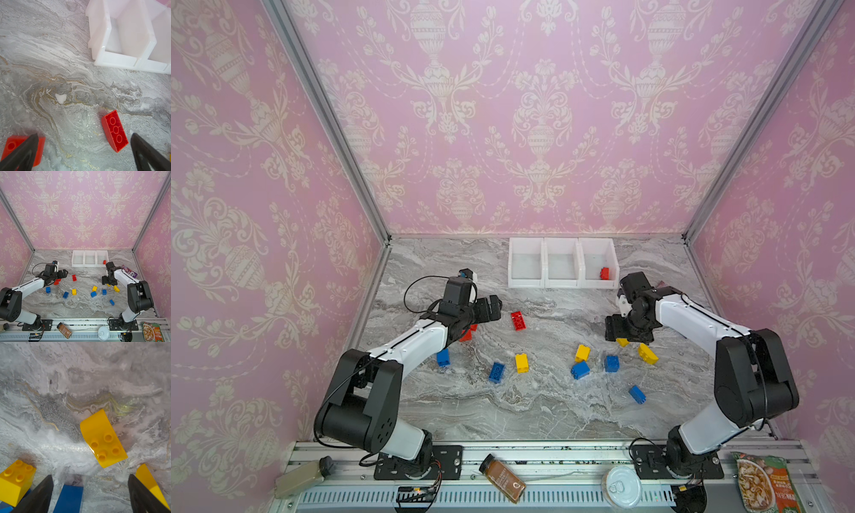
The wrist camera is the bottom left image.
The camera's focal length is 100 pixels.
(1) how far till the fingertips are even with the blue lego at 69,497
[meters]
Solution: 0.016 meters
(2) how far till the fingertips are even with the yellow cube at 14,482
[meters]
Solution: 0.016 meters
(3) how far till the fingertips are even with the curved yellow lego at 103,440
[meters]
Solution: 0.022 meters
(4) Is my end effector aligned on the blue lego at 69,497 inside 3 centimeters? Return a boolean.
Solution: false
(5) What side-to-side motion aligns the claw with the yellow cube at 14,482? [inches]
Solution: left by 3.7 inches
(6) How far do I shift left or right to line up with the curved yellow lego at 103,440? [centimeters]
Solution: right by 1.6 centimeters
